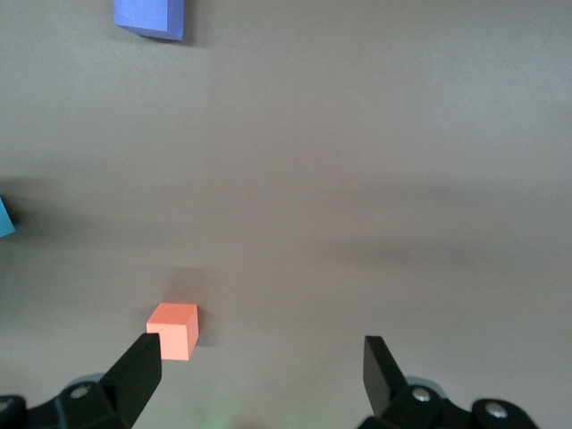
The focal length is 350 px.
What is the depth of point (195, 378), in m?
0.613
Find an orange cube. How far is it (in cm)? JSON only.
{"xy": [172, 329], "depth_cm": 51.4}
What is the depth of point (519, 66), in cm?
45.2
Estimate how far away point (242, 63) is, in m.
0.453
